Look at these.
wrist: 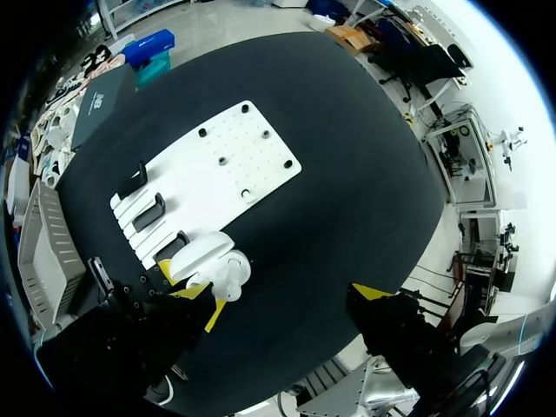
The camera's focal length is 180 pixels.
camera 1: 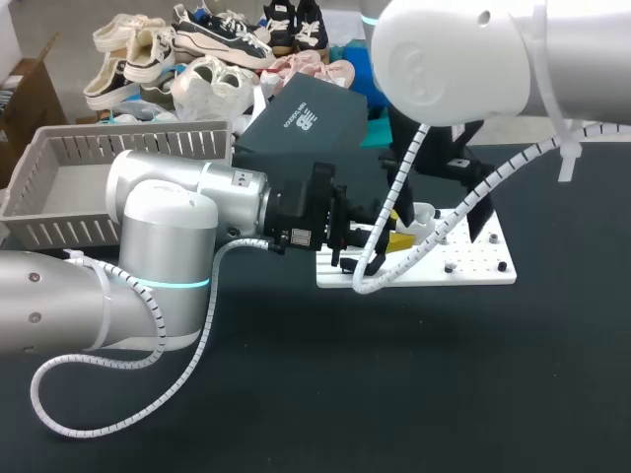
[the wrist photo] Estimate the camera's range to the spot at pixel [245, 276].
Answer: It's about 11.6 cm away.
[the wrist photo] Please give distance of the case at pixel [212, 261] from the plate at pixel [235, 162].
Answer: I'd say 18.8 cm.
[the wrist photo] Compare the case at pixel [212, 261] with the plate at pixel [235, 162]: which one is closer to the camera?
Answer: The case is in front.
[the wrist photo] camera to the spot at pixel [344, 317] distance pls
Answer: Somewhere near 31.5 cm.
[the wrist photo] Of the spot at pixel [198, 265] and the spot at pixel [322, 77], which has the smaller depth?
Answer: Closer: the spot at pixel [198, 265]
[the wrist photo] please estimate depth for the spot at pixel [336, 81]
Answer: 32.3 cm.
